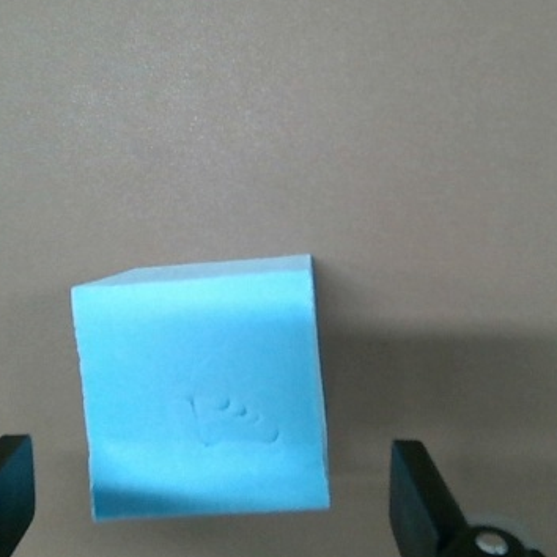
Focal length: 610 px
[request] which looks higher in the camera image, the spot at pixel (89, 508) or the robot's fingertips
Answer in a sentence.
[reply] In the camera image, the robot's fingertips appear higher than the spot at pixel (89, 508).
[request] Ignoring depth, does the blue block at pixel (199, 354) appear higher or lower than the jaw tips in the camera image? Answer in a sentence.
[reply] In the camera image, the blue block at pixel (199, 354) appears higher than the jaw tips.
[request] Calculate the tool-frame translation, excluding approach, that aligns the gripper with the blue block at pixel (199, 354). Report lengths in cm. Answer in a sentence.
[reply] You point straight at the blue block at pixel (199, 354) after moving 0 centimetres left and 3 centimetres up.
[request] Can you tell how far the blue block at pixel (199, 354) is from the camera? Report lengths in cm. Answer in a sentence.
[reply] The camera is separated from the blue block at pixel (199, 354) by 15 centimetres.
